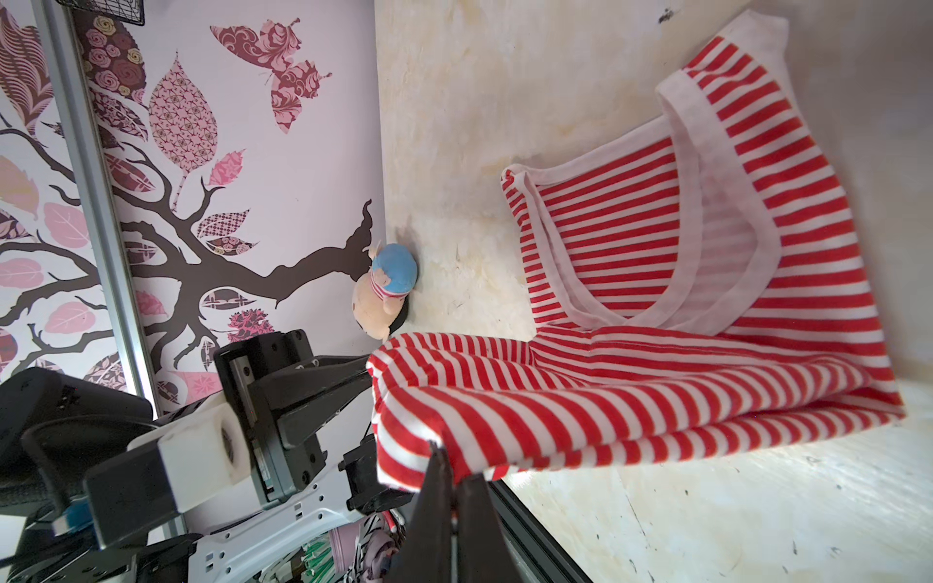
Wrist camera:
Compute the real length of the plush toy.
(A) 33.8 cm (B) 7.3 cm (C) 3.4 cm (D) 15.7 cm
(D)
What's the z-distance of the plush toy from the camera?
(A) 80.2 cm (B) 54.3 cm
(B)
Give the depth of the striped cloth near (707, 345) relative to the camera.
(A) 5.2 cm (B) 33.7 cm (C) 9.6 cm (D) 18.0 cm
(D)
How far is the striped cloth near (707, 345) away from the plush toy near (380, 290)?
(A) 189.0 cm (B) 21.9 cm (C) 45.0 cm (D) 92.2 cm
(C)
